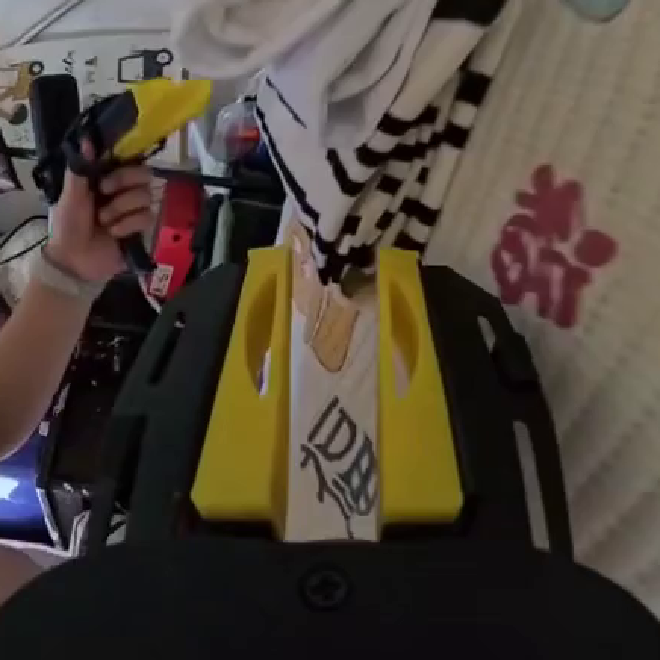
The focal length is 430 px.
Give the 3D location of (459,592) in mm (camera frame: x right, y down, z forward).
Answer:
(16, 35, 49)

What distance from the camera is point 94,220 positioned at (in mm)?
308

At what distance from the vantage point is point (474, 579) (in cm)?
5.0

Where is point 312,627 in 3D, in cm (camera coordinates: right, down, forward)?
(-0.2, 3.7, 4.6)

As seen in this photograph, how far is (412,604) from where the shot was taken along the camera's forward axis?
0.158ft

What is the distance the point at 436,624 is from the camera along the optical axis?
0.152 ft

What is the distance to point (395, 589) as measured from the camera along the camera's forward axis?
50 millimetres

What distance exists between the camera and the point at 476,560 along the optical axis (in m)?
0.052

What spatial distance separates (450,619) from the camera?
0.047m

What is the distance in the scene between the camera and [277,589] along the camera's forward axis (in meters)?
0.050

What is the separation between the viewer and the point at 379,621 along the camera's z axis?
0.154 ft
